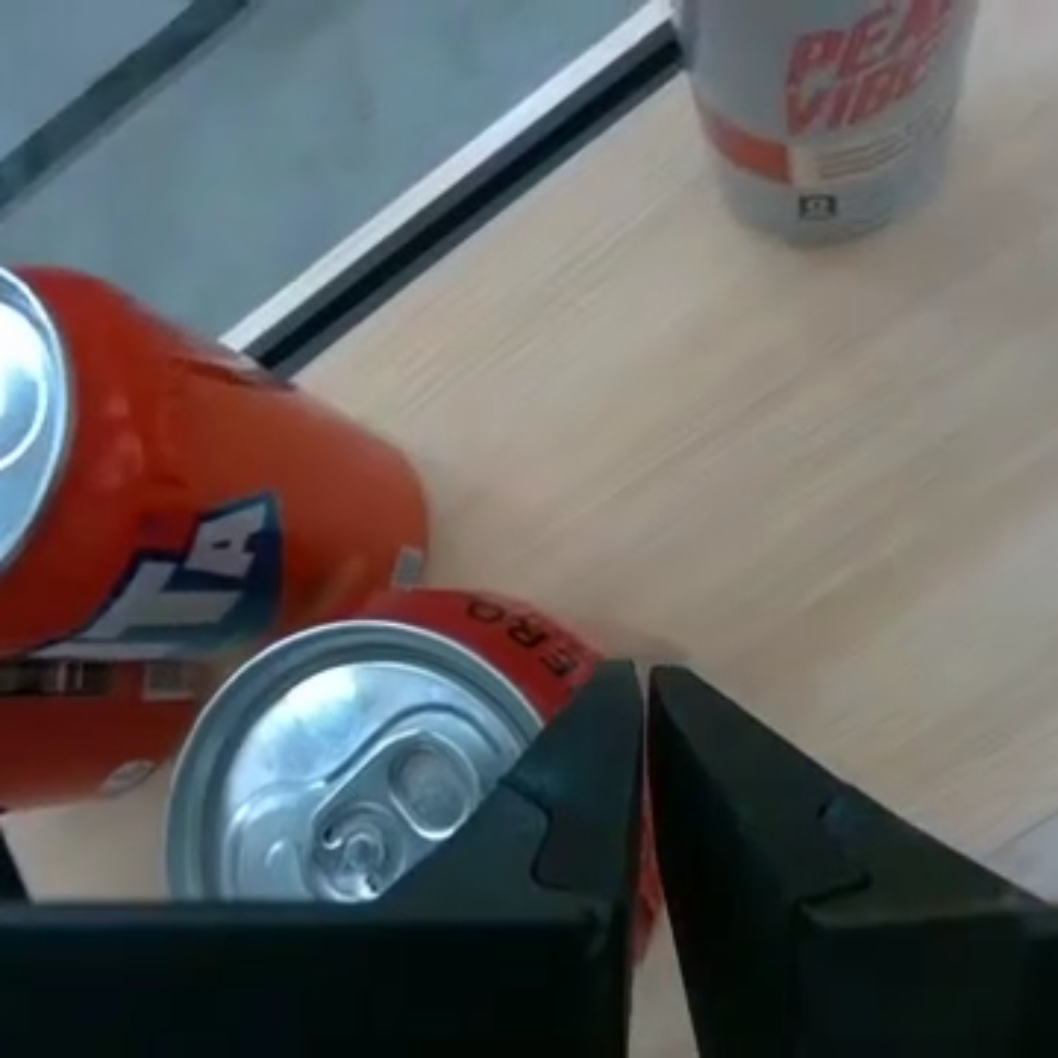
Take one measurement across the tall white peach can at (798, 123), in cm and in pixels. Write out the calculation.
True size ≈ 4.9 cm
Edges: (703, 123), (947, 123)
Size in the image = 947 - 703 = 244 px
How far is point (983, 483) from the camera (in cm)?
21.2
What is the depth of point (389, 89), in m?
1.306
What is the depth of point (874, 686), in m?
0.212
